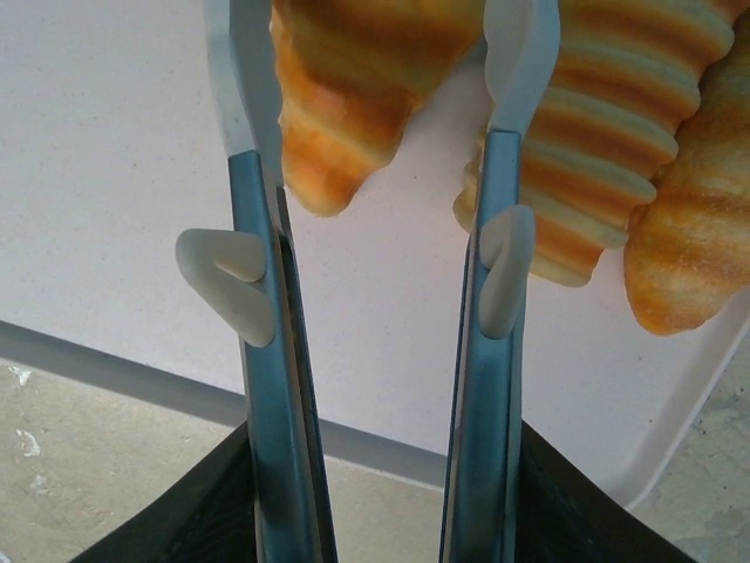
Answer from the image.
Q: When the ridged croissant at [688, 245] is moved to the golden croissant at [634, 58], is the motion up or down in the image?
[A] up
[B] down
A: A
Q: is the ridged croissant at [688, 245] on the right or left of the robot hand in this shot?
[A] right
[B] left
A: A
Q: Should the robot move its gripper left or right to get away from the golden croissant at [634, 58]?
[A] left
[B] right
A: A
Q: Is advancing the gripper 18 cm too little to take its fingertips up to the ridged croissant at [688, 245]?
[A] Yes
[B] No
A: B
